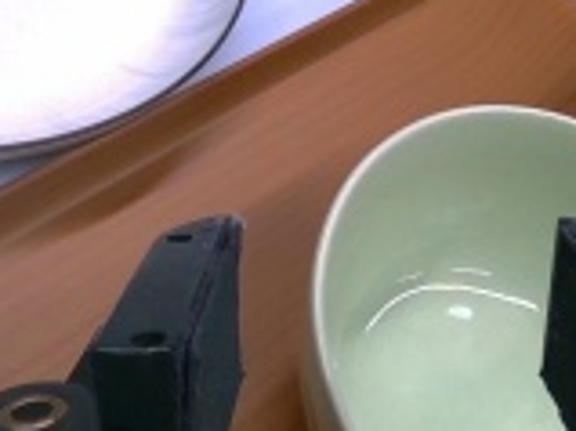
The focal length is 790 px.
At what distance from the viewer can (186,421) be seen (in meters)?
0.077

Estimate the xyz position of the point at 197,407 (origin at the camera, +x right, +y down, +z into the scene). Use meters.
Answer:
(-0.009, 0.020, 0.080)

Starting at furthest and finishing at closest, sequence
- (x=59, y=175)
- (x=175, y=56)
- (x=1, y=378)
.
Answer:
(x=175, y=56)
(x=59, y=175)
(x=1, y=378)

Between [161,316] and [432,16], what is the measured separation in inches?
9.62

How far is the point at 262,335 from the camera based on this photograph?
8.65 inches

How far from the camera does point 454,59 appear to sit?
292 mm

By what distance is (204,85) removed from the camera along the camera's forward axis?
0.242 metres

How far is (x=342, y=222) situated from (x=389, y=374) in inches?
2.48

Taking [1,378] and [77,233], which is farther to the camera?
[77,233]

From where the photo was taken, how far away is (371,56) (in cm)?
28.1

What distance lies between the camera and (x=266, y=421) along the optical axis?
208mm

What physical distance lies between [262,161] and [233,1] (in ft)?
0.161

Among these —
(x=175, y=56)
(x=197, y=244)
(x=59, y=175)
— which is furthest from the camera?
(x=175, y=56)

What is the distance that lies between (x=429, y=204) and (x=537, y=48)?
5.06 inches

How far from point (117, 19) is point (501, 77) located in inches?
5.55

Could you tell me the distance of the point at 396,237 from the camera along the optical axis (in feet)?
0.700

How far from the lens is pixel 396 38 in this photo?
0.289 meters

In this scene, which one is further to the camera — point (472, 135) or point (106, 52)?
point (106, 52)

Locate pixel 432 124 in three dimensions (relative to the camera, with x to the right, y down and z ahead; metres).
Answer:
(0.035, -0.021, 0.187)

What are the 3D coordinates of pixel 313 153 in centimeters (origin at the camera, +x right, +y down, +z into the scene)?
(0.8, -2.0, 25.4)

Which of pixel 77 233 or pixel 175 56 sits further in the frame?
pixel 175 56

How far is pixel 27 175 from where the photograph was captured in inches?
8.29

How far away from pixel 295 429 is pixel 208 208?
0.069 m
